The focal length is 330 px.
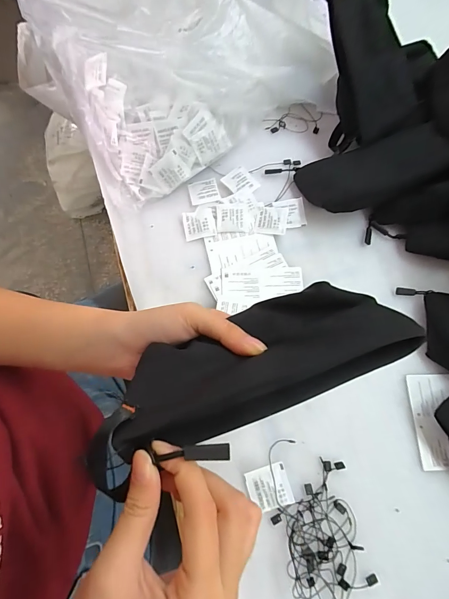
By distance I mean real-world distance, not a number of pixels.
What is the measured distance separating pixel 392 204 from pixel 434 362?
201 millimetres

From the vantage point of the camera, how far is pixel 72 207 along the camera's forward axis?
1.282 meters

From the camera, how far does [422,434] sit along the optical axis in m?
0.374

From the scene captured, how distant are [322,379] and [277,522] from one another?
22.3 centimetres

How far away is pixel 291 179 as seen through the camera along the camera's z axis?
1.564 ft

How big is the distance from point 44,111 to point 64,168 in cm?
70.1

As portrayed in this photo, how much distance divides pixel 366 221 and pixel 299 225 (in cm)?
9.0

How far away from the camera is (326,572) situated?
323mm

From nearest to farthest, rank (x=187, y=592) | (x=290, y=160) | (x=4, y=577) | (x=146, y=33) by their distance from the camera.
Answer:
(x=187, y=592) < (x=4, y=577) < (x=146, y=33) < (x=290, y=160)

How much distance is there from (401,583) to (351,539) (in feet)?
0.189

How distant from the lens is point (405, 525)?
0.344 meters

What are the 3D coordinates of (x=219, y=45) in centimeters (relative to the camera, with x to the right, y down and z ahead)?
(-0.6, -29.9, 39.7)

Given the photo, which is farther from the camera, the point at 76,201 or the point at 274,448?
the point at 76,201

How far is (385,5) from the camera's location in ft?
1.500

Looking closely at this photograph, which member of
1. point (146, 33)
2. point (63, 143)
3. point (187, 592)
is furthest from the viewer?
point (63, 143)

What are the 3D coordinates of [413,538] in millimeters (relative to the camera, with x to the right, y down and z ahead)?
(190, 241, 341)

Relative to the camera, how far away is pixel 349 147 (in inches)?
18.27

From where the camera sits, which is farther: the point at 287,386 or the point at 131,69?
the point at 131,69

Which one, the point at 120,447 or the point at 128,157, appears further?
the point at 128,157

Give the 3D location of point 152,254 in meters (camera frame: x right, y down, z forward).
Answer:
(-0.094, -0.059, 0.433)

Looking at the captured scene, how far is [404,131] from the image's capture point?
0.454 m

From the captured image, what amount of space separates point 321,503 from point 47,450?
0.271m

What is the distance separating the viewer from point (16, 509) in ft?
0.769
